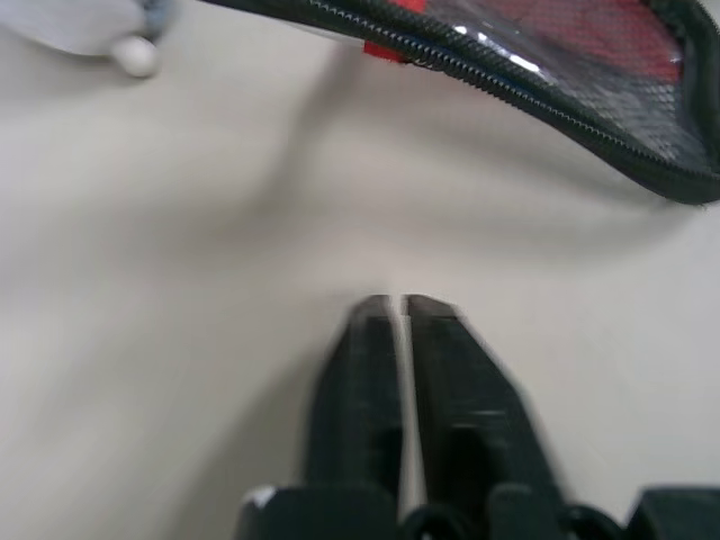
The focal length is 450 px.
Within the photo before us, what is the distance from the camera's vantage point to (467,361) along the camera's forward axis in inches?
2.86

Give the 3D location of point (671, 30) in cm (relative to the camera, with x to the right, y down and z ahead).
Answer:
(11.2, -8.7, 15.8)

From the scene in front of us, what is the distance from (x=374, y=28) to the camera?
0.314ft

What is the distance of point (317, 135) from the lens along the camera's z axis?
0.507 ft

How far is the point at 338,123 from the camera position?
156 mm

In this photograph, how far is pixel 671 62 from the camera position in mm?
152

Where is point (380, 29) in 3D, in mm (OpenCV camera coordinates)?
(4, -52, 95)

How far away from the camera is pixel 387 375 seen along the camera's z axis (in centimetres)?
7.1

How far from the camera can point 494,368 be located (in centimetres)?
7.2

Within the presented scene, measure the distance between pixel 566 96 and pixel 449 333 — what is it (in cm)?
7.4

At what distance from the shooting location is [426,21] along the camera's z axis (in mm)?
91

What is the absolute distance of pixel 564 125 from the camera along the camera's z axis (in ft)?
0.377

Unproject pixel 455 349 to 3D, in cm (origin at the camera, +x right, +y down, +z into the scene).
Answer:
(1.6, 1.3, 7.5)

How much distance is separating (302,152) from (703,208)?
136 mm
